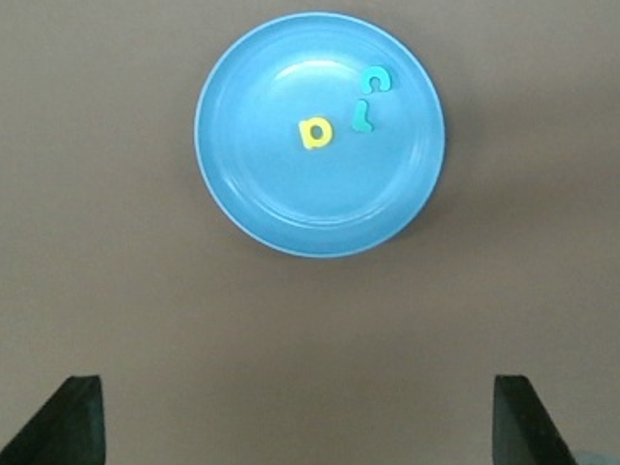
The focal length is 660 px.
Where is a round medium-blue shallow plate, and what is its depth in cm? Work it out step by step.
Position in the image: (304, 212)
Opposite edges: (195, 135), (445, 135)
Span in pixels = 445 - 195 = 250 px
Physical span ~ 19.9 cm
Distance from the camera = focal length * physical span / span in pixels = 660 * 19.9 / 250 = 52.5 cm
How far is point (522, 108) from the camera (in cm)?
53.6
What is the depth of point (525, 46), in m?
0.527
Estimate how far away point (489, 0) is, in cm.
52.2
